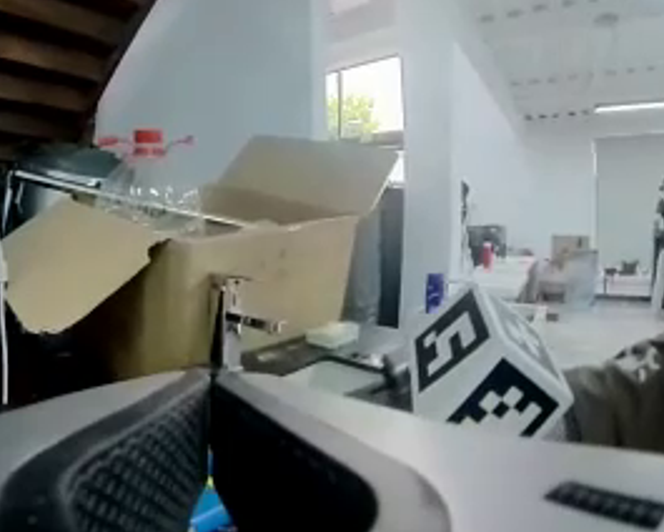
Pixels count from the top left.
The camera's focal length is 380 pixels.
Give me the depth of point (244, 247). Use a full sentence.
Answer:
From the lens, point (244, 247) is about 2.3 ft away.
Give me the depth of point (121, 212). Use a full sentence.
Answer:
From the lens, point (121, 212) is about 2.1 ft away.
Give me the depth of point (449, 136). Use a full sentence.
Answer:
From the lens, point (449, 136) is about 6.0 ft away.
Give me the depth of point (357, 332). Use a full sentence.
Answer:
From the lens, point (357, 332) is about 3.1 ft away.
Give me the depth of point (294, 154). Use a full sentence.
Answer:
From the lens, point (294, 154) is about 4.0 ft away.
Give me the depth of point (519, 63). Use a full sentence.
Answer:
From the lens, point (519, 63) is about 12.8 ft away.
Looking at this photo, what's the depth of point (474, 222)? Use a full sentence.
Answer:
The z-distance from the camera to point (474, 222) is 21.7 ft.
